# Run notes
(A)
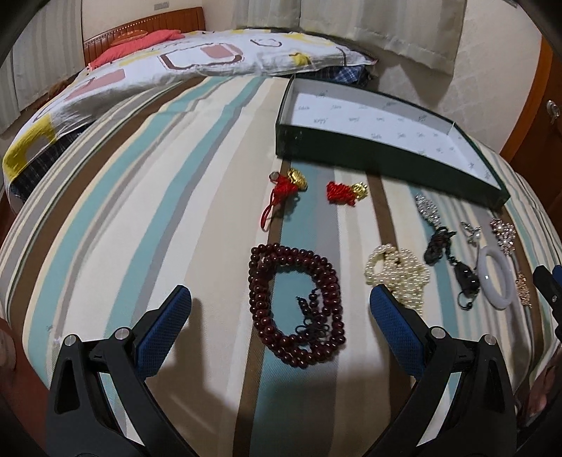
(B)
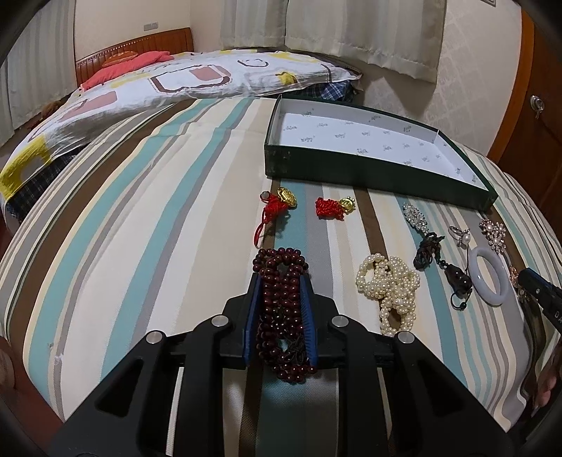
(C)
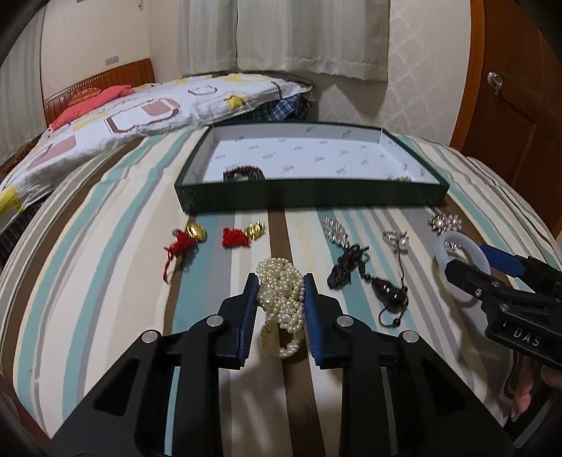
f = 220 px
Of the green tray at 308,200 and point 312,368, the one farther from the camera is the green tray at 308,200.
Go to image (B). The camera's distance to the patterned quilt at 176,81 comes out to 0.488 m.
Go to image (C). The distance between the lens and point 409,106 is 0.699 m.
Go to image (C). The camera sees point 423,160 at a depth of 0.266 m.
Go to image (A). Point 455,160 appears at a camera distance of 0.252 m.
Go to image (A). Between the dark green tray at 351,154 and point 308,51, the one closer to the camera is the dark green tray at 351,154.
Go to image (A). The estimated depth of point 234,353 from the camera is 0.099 m.
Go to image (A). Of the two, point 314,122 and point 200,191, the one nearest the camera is point 200,191.
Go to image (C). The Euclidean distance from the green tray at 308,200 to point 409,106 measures 0.857 m.
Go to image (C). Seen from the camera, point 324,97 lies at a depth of 0.927 m.
